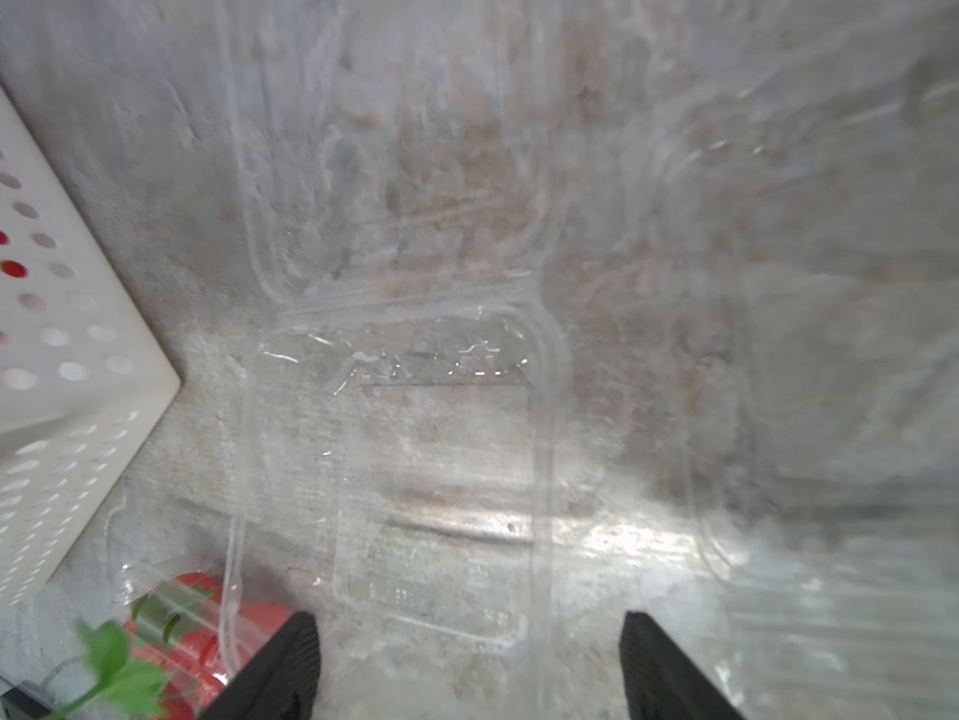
In which lateral direction, left or right, does the white basket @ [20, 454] sit relative to the gripper?
1. left
2. right
1
So how far away from us is the white basket in this picture?
1. 7.7cm
2. 31.7cm
3. 15.7cm
3
